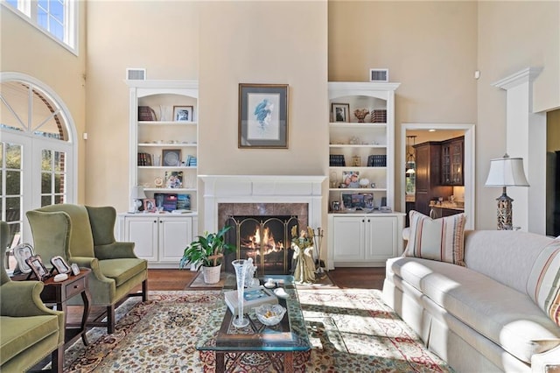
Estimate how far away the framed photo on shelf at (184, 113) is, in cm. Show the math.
Edge pixels: (173, 113), (193, 113)
Actual size ≈ 34.1 cm
Size in the image = 193 - 173 = 20 px
Focal length ≈ 300 px
Distance = focal length · actual size / size in the image = 300 · 34.1 / 20 = 511.5 cm
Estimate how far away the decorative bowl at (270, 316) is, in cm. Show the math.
Edge pixels: (254, 311), (286, 311)
Actual size ≈ 20.7 cm
Size in the image = 286 - 254 = 32 px
Distance = focal length · actual size / size in the image = 300 · 20.7 / 32 = 194.1 cm
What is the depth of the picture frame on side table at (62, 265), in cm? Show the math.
Edge pixels: (54, 256), (67, 273)
Actual size ≈ 16.5 cm
Size in the image = √((67 - 54)² + (273 - 256)²) = 21 px
Distance = focal length · actual size / size in the image = 300 · 16.5 / 21 = 235.7 cm
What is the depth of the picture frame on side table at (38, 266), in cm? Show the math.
Edge pixels: (29, 257), (45, 280)
Actual size ≈ 20.9 cm
Size in the image = √((45 - 29)² + (280 - 257)²) = 28 px
Distance = focal length · actual size / size in the image = 300 · 20.9 / 28 = 223.9 cm
